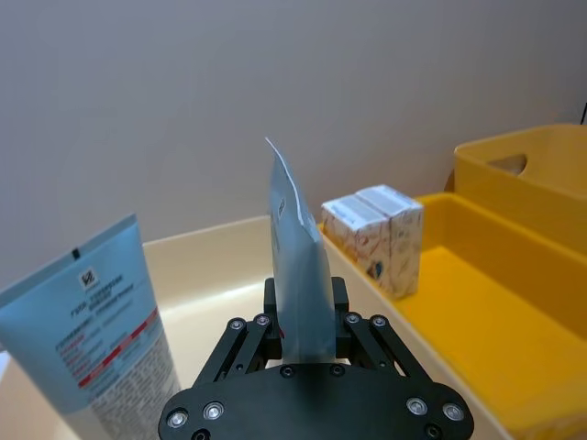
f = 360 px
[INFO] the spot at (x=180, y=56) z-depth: 11.8 in
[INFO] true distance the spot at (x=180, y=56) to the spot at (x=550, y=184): 19.3 in
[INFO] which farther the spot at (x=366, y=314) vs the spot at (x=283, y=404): the spot at (x=366, y=314)
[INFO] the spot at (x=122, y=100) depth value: 11.9 in
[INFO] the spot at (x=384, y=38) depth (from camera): 13.6 in
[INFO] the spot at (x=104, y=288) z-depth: 6.6 in
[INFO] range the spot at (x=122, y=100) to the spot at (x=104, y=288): 7.7 in
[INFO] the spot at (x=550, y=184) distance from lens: 19.1 in
